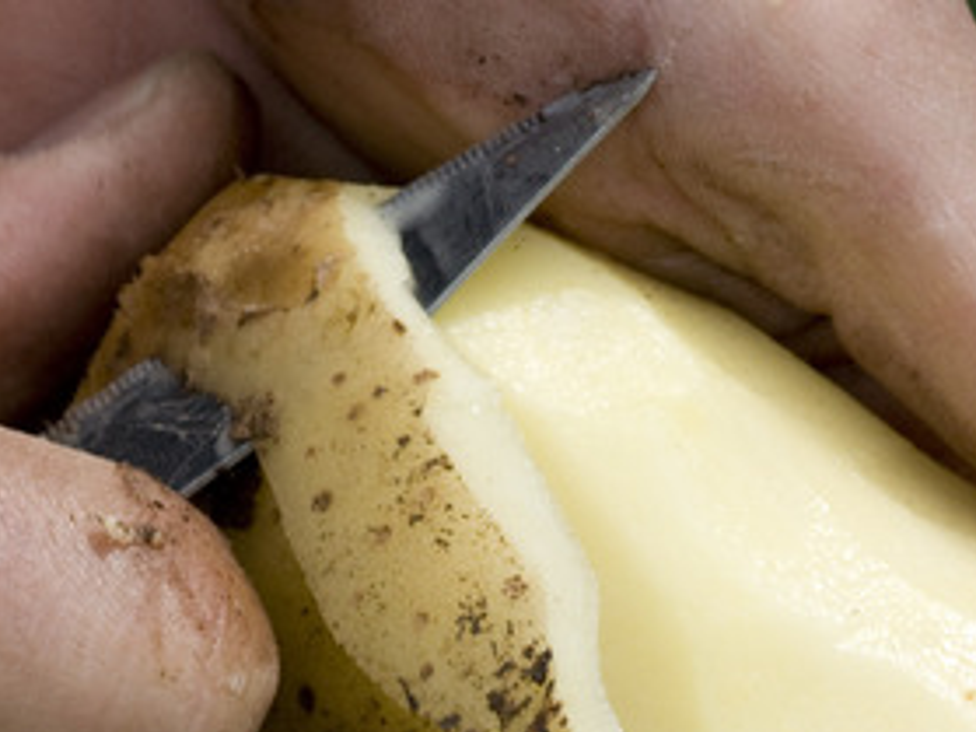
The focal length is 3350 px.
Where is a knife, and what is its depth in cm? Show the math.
Location: (432, 260)
Edge pixels: (103, 457), (655, 71)
Size in the image = √((655 - 103)² + (457 - 71)²) = 674 px
Physical size ≈ 5.1 cm
Distance from the camera = focal length · physical size / size in the image = 3350 · 5.1 / 674 = 25.3 cm
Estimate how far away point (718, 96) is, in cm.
25.8
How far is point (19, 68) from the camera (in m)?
0.293
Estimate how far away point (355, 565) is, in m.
0.243
